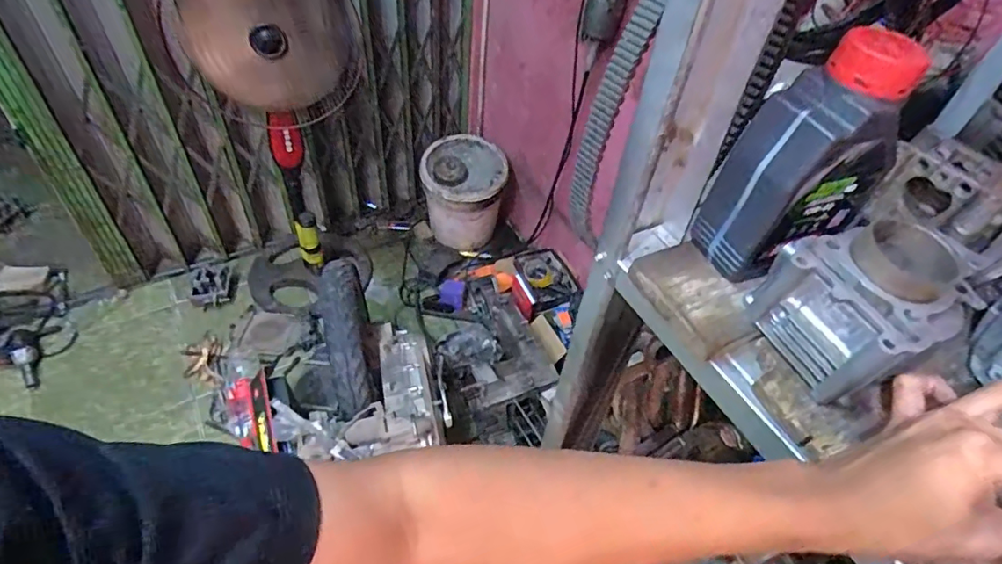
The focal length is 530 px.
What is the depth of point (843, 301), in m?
0.347
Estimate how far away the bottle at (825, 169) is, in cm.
40.4
